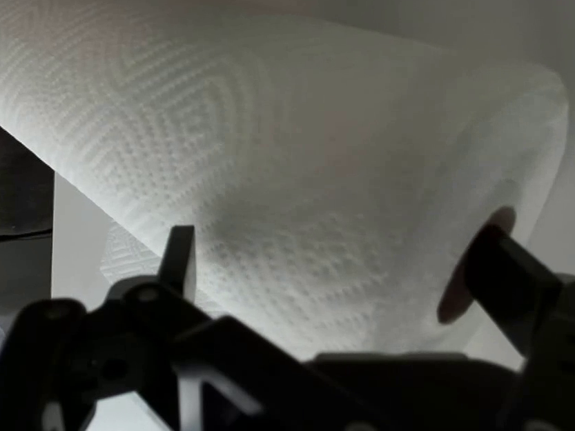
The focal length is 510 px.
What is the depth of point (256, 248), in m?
0.15
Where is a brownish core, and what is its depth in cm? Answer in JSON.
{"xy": [455, 301], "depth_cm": 16.7}
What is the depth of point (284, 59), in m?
0.16
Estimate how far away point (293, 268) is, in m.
0.14
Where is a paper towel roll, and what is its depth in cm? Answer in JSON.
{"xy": [223, 107], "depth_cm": 16.3}
